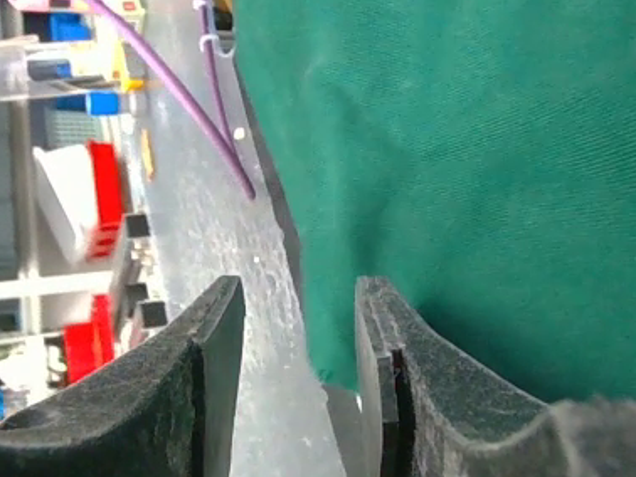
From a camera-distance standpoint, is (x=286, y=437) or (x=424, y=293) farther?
(x=286, y=437)

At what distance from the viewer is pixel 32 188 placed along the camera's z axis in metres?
2.01

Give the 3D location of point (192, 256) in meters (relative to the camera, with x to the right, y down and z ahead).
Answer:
(-0.117, 0.016, 0.626)

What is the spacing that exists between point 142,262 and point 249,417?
381 mm

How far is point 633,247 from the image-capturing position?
0.11 metres

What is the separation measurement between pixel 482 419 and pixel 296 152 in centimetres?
14.3

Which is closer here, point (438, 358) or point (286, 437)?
point (438, 358)

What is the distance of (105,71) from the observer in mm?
807

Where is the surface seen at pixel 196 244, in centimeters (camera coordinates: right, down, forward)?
(-11.2, 0.5, 61.6)

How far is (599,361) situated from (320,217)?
0.08 meters

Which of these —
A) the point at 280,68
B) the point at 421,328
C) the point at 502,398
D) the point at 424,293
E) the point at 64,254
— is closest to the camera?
the point at 502,398

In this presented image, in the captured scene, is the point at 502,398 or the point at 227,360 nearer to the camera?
the point at 502,398

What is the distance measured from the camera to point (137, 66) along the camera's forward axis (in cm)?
75.1

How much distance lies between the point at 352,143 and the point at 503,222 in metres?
0.05

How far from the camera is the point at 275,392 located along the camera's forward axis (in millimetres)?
453

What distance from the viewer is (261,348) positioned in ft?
1.54

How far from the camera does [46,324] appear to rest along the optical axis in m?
2.07

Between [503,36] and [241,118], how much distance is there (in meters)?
0.34

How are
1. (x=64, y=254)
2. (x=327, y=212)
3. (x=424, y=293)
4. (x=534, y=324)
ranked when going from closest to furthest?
(x=534, y=324)
(x=424, y=293)
(x=327, y=212)
(x=64, y=254)

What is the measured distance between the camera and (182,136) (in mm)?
629

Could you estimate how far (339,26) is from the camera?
179 mm

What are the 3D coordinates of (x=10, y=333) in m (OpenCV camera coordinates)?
(-0.980, 0.302, 2.138)

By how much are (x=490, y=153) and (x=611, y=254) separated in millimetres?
33
